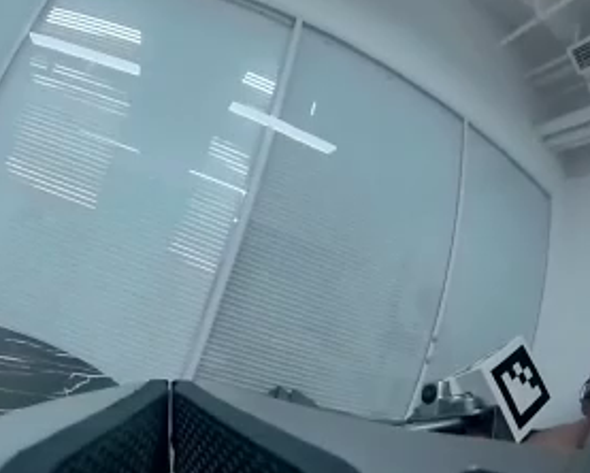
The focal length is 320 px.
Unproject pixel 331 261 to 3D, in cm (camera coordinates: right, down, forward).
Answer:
(14.7, 9.8, 136.0)

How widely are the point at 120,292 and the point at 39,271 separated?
0.981 ft

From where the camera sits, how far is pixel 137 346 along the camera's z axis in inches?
38.90

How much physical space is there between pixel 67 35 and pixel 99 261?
0.946 meters

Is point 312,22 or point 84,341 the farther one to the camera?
point 312,22

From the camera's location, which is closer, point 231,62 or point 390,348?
point 231,62

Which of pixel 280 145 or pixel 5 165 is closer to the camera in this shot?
pixel 5 165

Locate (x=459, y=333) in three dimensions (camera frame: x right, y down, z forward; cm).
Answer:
(86.0, 48.3, 168.8)

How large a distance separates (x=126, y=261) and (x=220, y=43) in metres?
0.988

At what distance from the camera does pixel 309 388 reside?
128.5 centimetres

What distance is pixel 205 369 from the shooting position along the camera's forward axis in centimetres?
109.7

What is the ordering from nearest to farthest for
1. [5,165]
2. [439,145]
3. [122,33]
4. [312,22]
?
1. [5,165]
2. [122,33]
3. [312,22]
4. [439,145]

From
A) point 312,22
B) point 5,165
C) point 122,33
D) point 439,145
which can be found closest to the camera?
point 5,165

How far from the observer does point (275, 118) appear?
4.259ft

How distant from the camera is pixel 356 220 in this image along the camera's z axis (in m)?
1.433

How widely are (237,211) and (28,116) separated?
2.886ft

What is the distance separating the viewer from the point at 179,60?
1137 millimetres

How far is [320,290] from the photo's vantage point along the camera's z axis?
1.329m

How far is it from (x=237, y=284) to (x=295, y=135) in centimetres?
65.0

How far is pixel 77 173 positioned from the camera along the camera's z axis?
3.037 feet

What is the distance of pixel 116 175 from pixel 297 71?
35.87 inches

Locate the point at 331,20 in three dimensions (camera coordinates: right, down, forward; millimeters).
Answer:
(246, -1056, 1490)

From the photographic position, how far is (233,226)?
3.868 ft
